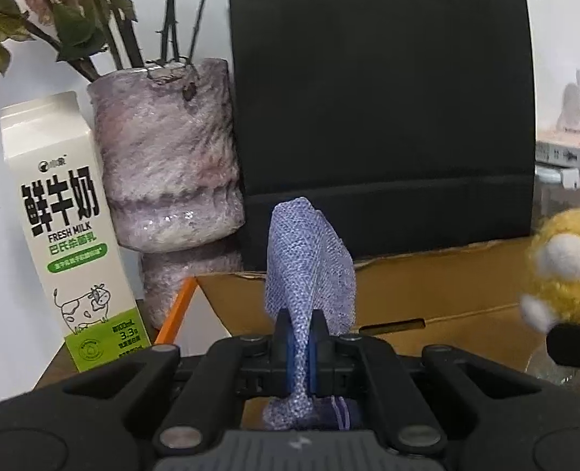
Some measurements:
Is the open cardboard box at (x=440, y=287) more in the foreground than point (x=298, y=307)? no
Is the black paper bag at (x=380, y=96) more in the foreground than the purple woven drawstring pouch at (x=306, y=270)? no
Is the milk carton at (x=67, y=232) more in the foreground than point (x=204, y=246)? yes
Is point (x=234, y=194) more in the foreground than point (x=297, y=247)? no
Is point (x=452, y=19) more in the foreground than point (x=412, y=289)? yes
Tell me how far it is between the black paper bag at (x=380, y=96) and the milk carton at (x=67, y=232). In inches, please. ~10.3 inches
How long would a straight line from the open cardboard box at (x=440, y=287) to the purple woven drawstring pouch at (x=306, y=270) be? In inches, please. ~8.2 inches
